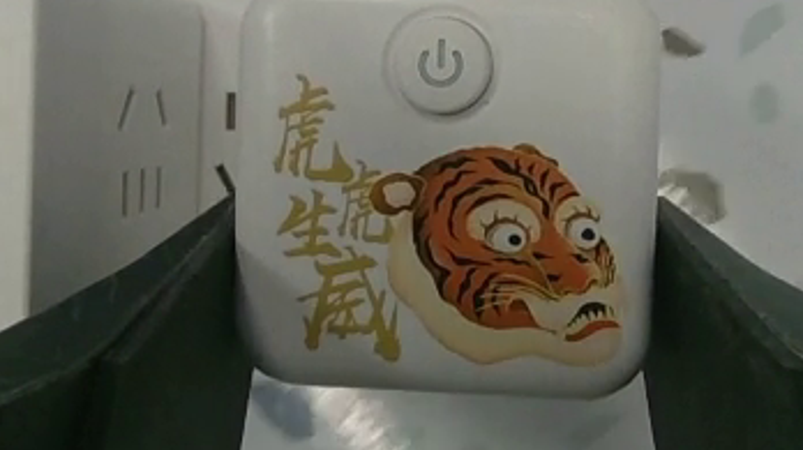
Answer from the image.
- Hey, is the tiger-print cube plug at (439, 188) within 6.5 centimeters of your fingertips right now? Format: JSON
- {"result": true}
